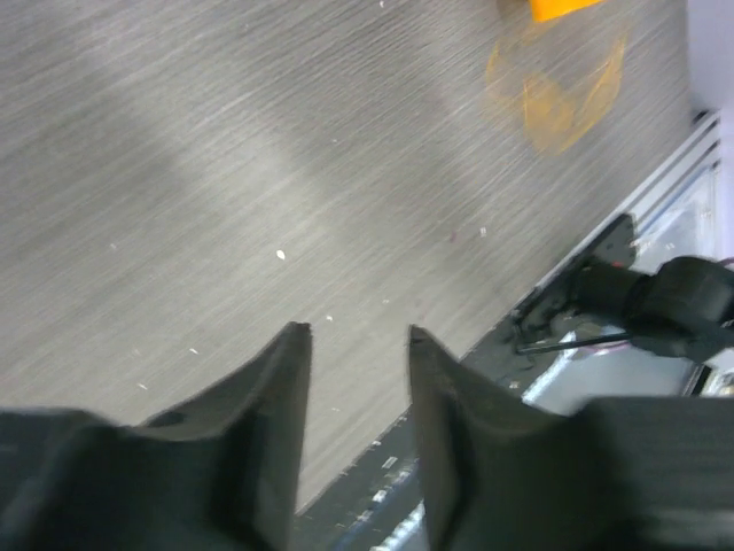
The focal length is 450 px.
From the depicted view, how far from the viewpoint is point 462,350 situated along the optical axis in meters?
0.417

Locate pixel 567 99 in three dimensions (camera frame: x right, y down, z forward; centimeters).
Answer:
(18.1, -16.3, 40.7)

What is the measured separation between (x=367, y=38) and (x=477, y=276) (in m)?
0.214

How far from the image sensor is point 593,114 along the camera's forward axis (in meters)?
0.434

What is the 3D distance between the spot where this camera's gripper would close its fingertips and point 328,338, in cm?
18.5

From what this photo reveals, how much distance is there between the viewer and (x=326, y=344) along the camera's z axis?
1.085 ft

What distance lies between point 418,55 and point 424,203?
104 mm

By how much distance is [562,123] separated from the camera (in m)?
0.412

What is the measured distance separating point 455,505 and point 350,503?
353mm

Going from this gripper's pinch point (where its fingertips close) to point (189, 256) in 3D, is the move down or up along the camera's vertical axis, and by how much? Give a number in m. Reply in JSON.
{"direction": "up", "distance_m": 0.031}

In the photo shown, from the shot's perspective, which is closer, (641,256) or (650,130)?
(650,130)

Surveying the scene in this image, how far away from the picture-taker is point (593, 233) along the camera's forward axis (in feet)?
1.597

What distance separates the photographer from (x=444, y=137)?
34.1cm

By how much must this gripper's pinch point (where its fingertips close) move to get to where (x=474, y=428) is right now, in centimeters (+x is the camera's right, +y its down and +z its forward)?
(1.9, 0.3, -8.5)

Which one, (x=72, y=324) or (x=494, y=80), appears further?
(x=494, y=80)

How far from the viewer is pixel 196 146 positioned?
9.77 inches

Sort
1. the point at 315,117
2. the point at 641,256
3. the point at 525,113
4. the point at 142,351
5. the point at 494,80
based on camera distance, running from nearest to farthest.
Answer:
the point at 142,351
the point at 315,117
the point at 494,80
the point at 525,113
the point at 641,256

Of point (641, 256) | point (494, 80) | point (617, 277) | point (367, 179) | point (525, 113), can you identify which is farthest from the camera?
point (641, 256)

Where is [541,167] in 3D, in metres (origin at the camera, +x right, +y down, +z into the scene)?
(0.160, -0.102, 0.412)

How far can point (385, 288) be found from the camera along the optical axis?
0.348 m

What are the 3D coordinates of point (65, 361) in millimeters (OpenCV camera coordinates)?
(-162, 45, 239)

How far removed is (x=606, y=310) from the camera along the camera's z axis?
44.1 cm

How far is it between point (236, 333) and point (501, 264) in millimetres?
247

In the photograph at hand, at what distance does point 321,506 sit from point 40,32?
0.360m

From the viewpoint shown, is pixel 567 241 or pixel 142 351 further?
pixel 567 241

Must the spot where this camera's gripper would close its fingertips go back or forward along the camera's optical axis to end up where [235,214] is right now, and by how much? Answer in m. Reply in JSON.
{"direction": "forward", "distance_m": 0.121}

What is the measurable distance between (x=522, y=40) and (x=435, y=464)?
1.212 ft
